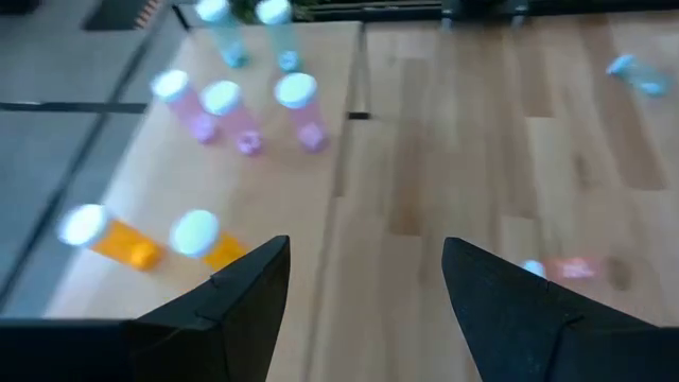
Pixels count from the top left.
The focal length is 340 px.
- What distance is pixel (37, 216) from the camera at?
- Roughly 1583mm
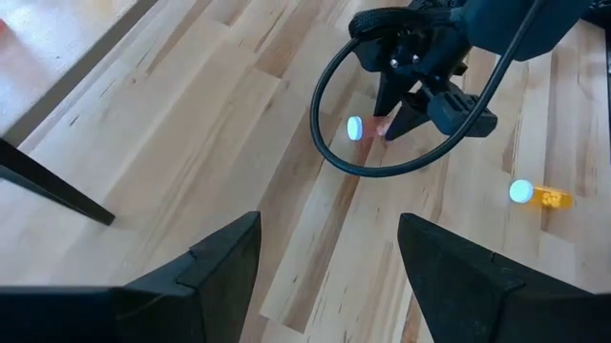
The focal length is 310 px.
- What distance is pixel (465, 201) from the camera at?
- Roughly 357mm
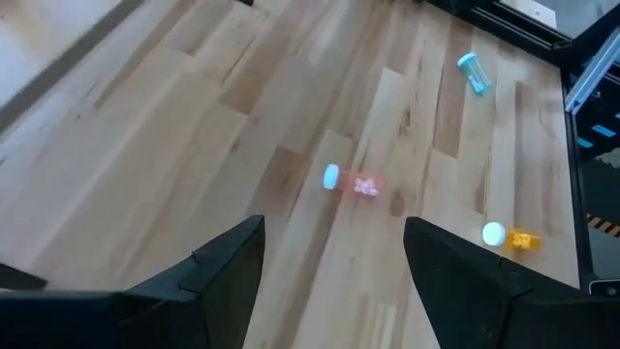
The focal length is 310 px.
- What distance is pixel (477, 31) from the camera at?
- Roughly 550mm
